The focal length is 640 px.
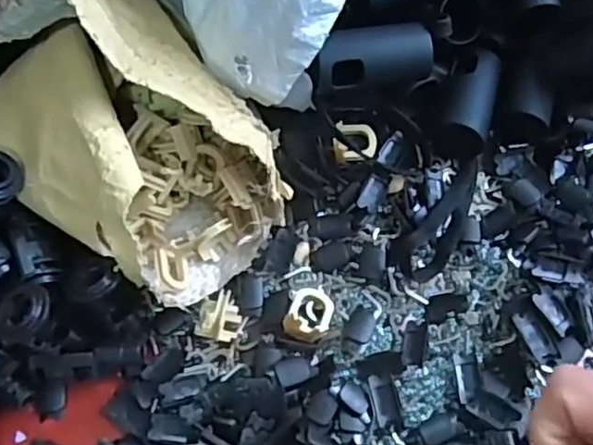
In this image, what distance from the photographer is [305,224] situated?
1.166 feet

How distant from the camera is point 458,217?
33.6 cm

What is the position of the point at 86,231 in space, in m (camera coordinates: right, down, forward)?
(-0.099, 0.004, 0.317)

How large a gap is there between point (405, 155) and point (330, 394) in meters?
0.136

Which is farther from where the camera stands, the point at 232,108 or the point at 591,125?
the point at 591,125

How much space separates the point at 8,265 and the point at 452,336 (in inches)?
8.74

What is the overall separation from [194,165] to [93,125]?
0.192 ft

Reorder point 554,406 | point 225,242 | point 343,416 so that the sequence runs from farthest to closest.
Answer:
point 225,242 → point 343,416 → point 554,406

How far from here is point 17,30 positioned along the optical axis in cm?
30.6

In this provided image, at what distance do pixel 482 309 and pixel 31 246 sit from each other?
0.745ft

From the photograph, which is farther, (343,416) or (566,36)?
(566,36)

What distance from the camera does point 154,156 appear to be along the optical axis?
1.130ft

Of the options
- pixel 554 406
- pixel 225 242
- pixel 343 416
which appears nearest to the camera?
pixel 554 406

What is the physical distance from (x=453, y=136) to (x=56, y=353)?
0.776 ft

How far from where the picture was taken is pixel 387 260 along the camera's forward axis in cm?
34.2

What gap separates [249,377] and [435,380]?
0.093 metres

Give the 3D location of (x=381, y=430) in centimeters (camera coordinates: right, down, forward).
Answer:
(4.2, 10.1, 31.5)

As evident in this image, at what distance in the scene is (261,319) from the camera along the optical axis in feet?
1.135

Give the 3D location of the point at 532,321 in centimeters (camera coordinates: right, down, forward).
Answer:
(11.8, 4.9, 31.3)

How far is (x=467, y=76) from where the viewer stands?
1.176ft

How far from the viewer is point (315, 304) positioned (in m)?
0.340

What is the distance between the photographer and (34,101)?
12.81 inches

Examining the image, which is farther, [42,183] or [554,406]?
[42,183]
